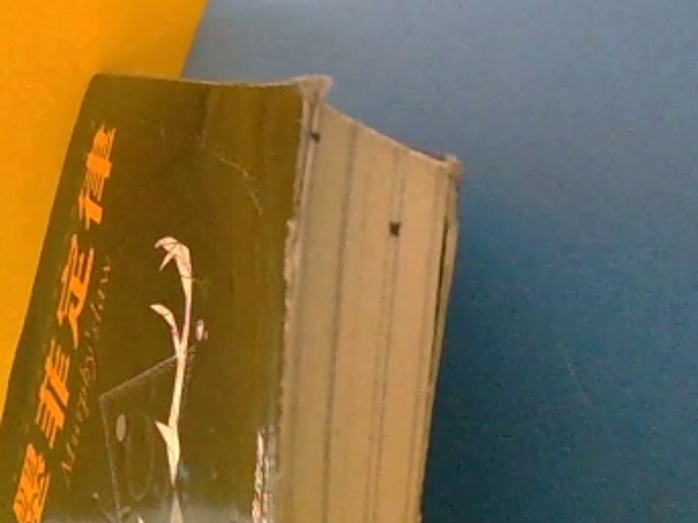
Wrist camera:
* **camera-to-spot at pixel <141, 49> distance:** 25.3 cm.
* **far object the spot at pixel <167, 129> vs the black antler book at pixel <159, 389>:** The spot at pixel <167, 129>.
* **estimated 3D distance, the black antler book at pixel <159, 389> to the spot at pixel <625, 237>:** 7.9 cm.
